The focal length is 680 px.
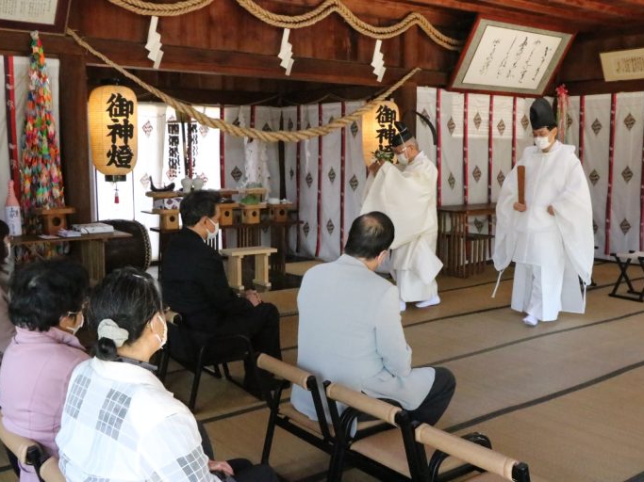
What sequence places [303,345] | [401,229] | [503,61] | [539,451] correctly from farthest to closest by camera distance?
[503,61] → [401,229] → [539,451] → [303,345]

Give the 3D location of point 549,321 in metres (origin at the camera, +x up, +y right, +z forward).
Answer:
(-0.61, 1.73, 5.16)

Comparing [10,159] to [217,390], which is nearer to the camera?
[217,390]

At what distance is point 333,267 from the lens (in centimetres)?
236

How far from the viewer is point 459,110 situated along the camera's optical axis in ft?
24.6

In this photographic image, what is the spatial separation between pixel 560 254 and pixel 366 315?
11.4 ft

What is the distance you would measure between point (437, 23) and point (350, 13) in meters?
1.25

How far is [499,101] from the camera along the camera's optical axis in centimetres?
784

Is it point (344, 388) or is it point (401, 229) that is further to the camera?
point (401, 229)

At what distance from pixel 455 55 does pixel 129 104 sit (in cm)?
362

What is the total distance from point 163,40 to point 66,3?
0.87 metres

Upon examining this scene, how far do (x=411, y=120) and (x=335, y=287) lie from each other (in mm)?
4893

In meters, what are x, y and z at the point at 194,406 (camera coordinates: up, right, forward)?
(-0.82, -0.63, 3.41)

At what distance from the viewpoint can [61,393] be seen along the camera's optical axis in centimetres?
190

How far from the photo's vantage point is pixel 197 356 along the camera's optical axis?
3296mm

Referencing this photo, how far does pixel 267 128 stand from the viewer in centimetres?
862

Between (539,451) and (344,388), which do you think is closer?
(344,388)

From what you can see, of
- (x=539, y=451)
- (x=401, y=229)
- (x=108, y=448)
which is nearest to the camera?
(x=108, y=448)

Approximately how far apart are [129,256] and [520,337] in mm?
3992

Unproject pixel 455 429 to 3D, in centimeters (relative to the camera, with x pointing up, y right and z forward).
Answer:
(-87, 62, 315)

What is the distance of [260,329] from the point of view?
3.60 m

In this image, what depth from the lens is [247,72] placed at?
5.81 meters

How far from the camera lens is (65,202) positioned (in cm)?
503
